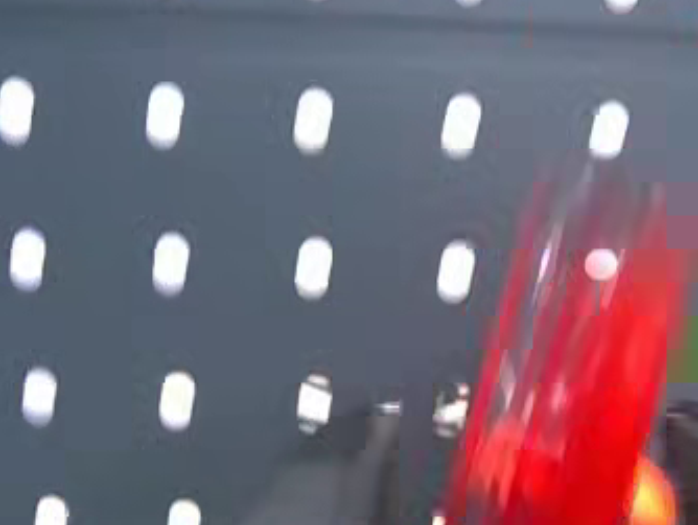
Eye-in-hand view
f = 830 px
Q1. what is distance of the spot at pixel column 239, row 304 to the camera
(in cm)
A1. The depth is 14.1 cm.

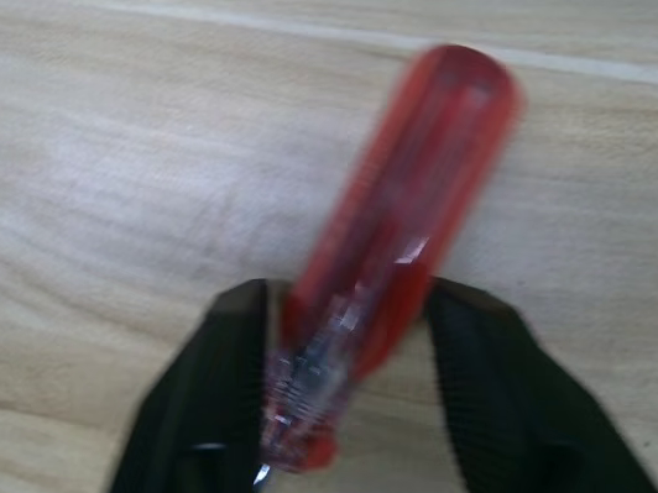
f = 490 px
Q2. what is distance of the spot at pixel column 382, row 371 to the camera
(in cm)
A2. The depth is 10.0 cm.

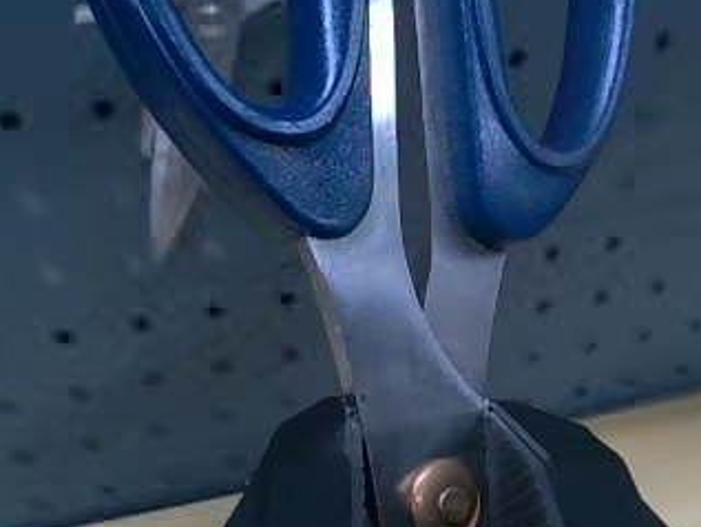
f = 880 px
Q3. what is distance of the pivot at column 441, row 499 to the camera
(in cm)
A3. The depth is 9.4 cm.

